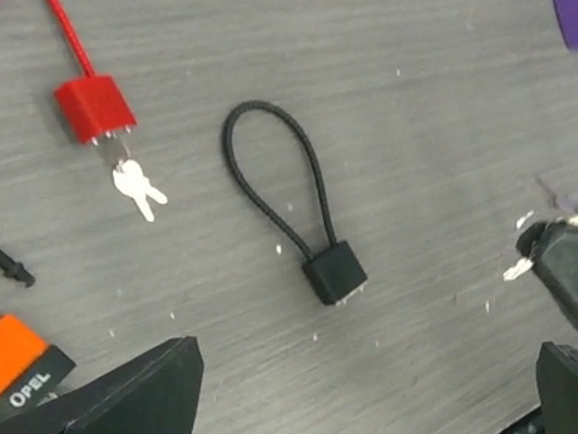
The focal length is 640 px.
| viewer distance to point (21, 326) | 12.9 in |
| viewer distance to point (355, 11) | 19.0 in |
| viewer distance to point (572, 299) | 8.5 in |
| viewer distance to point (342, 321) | 17.0 in |
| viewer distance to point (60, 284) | 14.0 in |
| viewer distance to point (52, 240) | 14.1 in |
